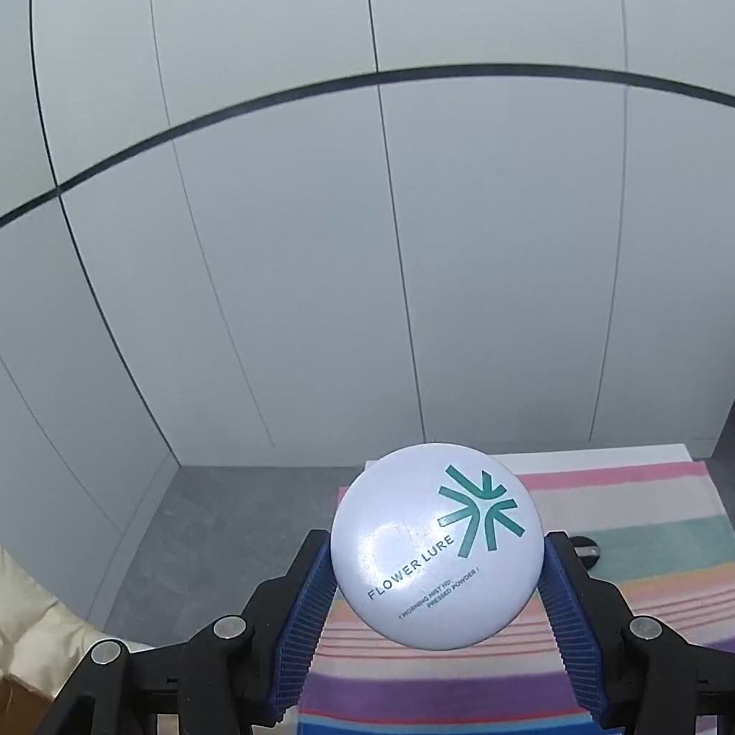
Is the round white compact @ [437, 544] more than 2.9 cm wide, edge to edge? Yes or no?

yes

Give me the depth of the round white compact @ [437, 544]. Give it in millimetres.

108 mm.

